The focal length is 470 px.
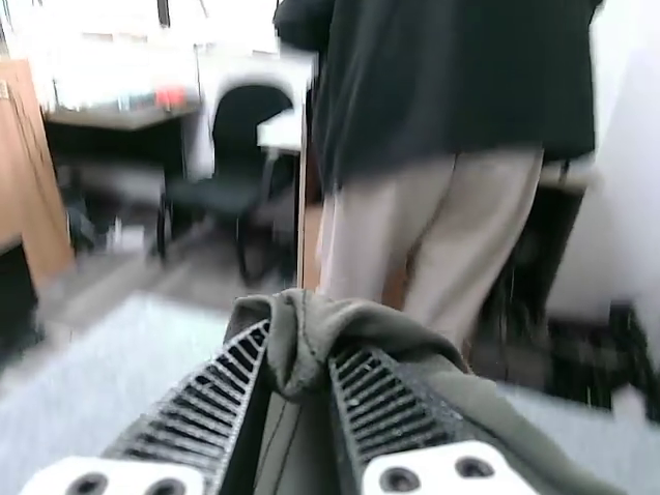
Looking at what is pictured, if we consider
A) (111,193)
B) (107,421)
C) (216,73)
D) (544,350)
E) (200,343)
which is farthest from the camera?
(111,193)

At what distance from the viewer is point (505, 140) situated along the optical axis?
26.22 inches

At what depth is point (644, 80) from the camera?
1213 mm

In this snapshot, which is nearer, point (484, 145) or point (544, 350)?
point (484, 145)

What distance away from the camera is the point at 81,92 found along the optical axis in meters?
1.98

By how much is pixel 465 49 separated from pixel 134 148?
6.074ft

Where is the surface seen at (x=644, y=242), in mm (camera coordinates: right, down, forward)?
(854, -13, 1305)

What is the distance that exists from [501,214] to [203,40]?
5.330 ft

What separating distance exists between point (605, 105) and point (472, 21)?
908 mm

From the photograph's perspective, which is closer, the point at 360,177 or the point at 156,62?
the point at 360,177

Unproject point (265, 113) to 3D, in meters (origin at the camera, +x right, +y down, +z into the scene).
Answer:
(-0.261, -0.545, 1.907)

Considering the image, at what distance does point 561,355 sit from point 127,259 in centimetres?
165.1

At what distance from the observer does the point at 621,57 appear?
4.074ft

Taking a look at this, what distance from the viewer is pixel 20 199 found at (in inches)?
66.63

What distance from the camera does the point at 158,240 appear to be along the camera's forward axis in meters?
1.98

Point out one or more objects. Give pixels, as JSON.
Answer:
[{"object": "shirt", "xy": [306, 323]}]

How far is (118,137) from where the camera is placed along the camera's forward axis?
6.872ft

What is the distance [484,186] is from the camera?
28.59 inches
